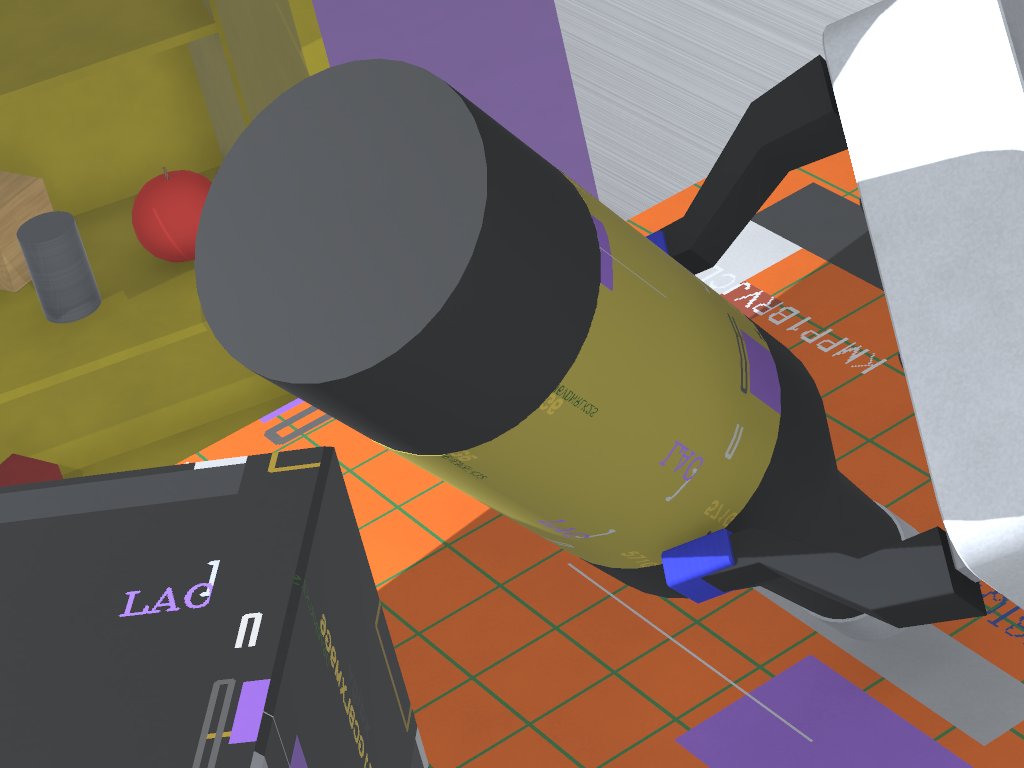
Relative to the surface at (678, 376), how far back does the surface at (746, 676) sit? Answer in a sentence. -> The surface at (746, 676) is farther from the camera than the surface at (678, 376) by 15.7 cm.
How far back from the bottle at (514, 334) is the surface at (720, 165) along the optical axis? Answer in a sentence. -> Taking the bottle at (514, 334) as the reference, the surface at (720, 165) is farther away by 9.8 cm.
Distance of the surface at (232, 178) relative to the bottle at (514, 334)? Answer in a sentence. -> From the bottle at (514, 334) to the surface at (232, 178) it is 5.9 cm.
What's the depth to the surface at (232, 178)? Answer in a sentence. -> The depth of the surface at (232, 178) is 52.7 cm.
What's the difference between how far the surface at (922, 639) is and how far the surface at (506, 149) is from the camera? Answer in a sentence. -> Compared with the surface at (506, 149), the surface at (922, 639) is farther from the lens by 19.8 cm.
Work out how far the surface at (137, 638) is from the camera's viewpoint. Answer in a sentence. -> Seen from the camera, the surface at (137, 638) lies at a depth of 29.7 cm.
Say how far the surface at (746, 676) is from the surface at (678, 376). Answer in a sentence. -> The estimated distance from the surface at (678, 376) to the surface at (746, 676) is 17.5 cm.
